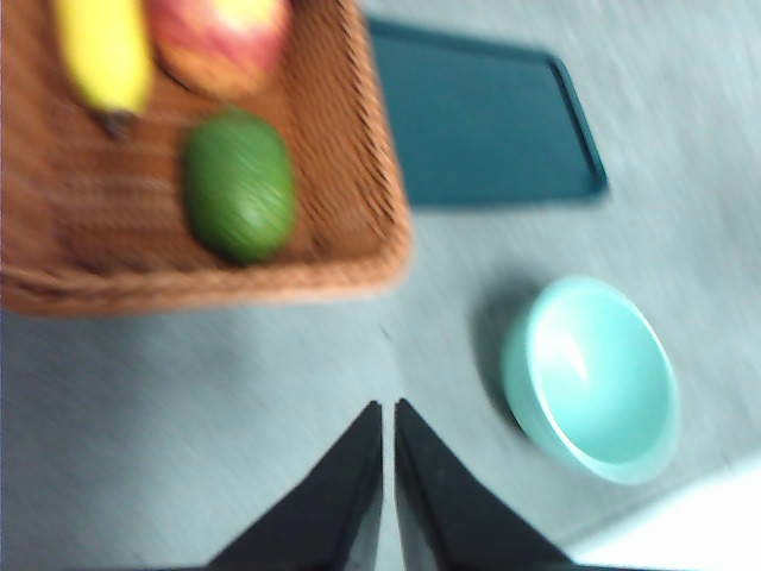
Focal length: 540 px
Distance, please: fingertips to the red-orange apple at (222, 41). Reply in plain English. Straight-line range from the fingertips to the red-orange apple at (222, 41): 232 millimeters.
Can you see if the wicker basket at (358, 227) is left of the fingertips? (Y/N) Y
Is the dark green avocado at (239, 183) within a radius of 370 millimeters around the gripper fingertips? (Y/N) Y
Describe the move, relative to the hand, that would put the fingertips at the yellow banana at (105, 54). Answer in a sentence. The fingertips will meet the yellow banana at (105, 54) after a gripper-frame move of 135 millimeters to the left, 84 millimeters up and 173 millimeters forward.
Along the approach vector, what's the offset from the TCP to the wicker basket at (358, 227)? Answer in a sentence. The gripper's remaining advance to be level with the wicker basket at (358, 227) is 190 millimeters.
